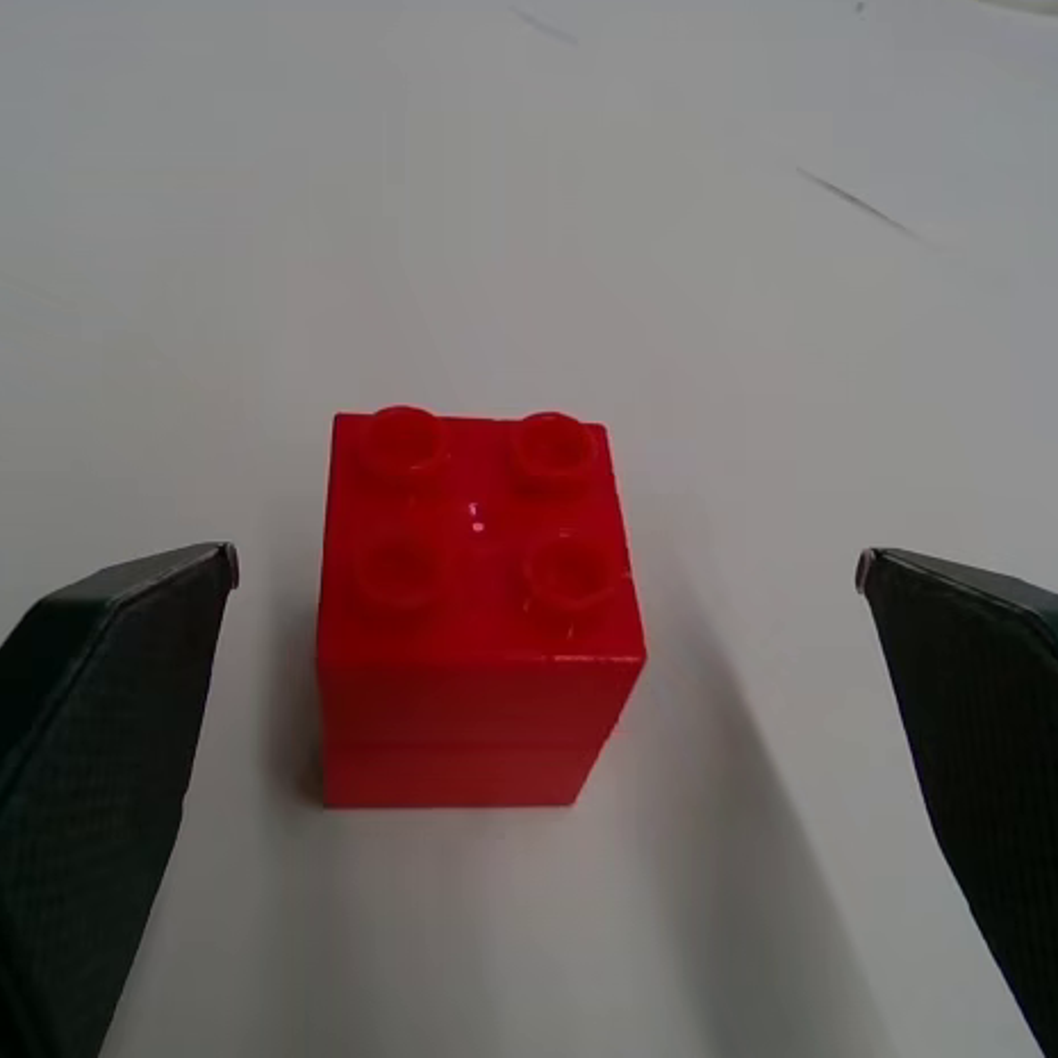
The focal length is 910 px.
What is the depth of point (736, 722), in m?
0.124
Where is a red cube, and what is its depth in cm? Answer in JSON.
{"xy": [476, 604], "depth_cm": 9.1}
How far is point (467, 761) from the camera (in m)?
0.103
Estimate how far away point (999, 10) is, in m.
0.329
